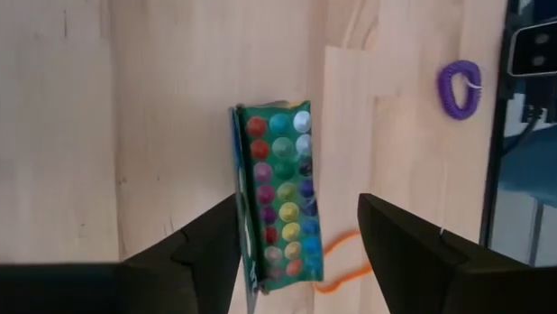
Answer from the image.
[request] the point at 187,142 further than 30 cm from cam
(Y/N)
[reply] N
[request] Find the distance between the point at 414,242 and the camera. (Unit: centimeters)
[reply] Looks like 7.0 cm.
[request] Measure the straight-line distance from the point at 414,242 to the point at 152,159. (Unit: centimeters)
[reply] Just about 15.6 cm.
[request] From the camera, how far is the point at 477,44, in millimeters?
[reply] Maybe 268 mm.
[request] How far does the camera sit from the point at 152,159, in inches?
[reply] Depth: 7.0 in.
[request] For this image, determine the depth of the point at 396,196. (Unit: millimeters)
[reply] It's roughly 254 mm from the lens.
